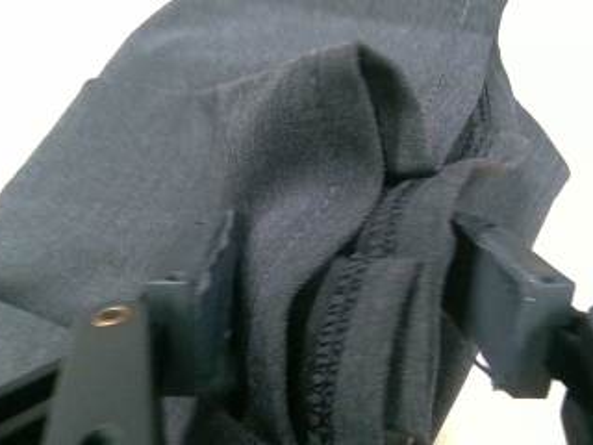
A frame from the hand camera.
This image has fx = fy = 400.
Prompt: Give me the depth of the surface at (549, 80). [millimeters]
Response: roughly 184 millimeters

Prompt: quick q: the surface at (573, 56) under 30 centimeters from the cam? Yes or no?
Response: yes

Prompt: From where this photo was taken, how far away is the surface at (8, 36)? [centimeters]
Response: roughly 23.1 centimeters

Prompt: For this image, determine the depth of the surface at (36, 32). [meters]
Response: roughly 0.229 meters

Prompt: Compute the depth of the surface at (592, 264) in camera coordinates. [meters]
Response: roughly 0.144 meters

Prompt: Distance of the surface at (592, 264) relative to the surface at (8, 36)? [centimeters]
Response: roughly 31.2 centimeters

